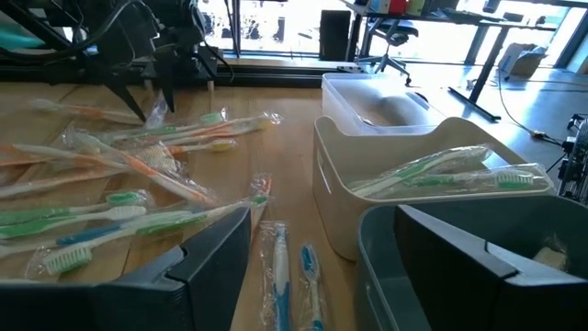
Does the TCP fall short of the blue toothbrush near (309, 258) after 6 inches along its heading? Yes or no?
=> No
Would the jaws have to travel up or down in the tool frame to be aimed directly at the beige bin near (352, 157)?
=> Go down.
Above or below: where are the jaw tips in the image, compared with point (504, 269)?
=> In the image, the jaw tips are above point (504, 269).
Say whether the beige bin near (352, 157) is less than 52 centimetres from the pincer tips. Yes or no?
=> Yes
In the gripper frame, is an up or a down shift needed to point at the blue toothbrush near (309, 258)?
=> Move down.
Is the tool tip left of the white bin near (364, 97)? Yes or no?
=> Yes
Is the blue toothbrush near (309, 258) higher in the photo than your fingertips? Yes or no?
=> No.
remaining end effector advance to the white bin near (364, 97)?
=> About 43.1 centimetres, forward only.
